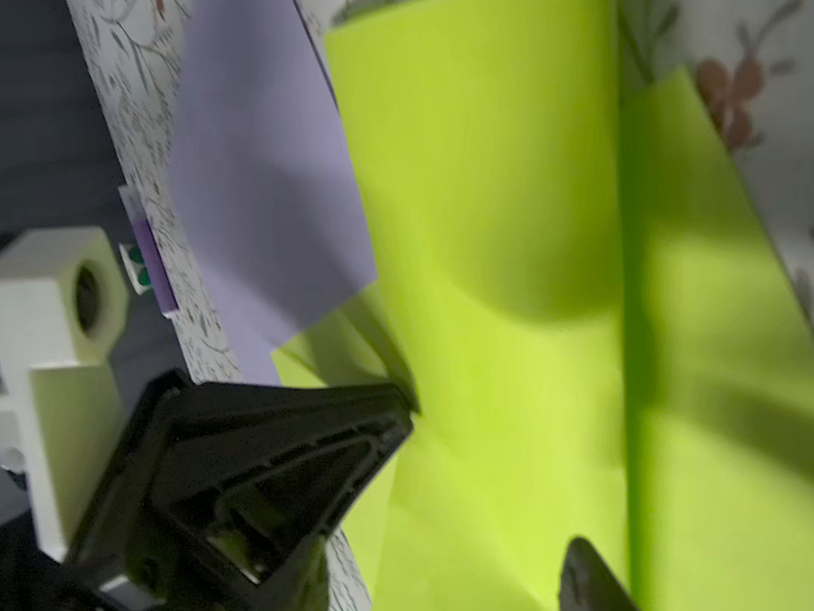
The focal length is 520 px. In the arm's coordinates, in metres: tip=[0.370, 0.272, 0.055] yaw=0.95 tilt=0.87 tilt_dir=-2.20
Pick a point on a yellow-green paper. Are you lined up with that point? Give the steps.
Yellow-green paper: pixel (583, 318)
Going straight down, the gripper lands at: (586, 456)
Gap right in the picture ~ -0.004 m
Gap up in the picture ~ 0.034 m
Picture right, in the arm's axes = (cos(yaw), sin(yaw)) = (cos(0.95), sin(0.95)) = (0.582, 0.813)
Picture up, in the arm's axes = (-sin(yaw), cos(yaw)) = (-0.813, 0.582)
Move = gap right * picture right + gap up * picture up = -0.004 * (0.582, 0.813) + 0.034 * (-0.813, 0.582) = (-0.030, 0.017) m
Goal = tip + move = (0.370, 0.272) + (-0.030, 0.017) = (0.340, 0.289) m
Distance to move = sqrt((-0.030)**2 + 0.017**2) = 0.034 m
Lined up (within 0.02 m)? 0.034 >= 0.02, so no
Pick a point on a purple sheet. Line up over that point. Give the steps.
Purple sheet: pixel (267, 208)
Going straight down, the gripper lands at: (586, 456)
Gap right in the picture ~ -0.187 m
Gap up in the picture ~ 0.003 m
Picture right, in the arm's axes = (cos(yaw), sin(yaw)) = (cos(0.95), sin(0.95)) = (0.582, 0.813)
Picture up, in the arm's axes = (-sin(yaw), cos(yaw)) = (-0.813, 0.582)
Move = gap right * picture right + gap up * picture up = -0.187 * (0.582, 0.813) + 0.003 * (-0.813, 0.582) = (-0.111, -0.150) m
Goal = tip + move = (0.370, 0.272) + (-0.111, -0.150) = (0.259, 0.122) m
Distance to move = sqrt((-0.111)**2 + (-0.150)**2) = 0.187 m
Already lined up (within 0.02 m)? 0.187 >= 0.02, so no
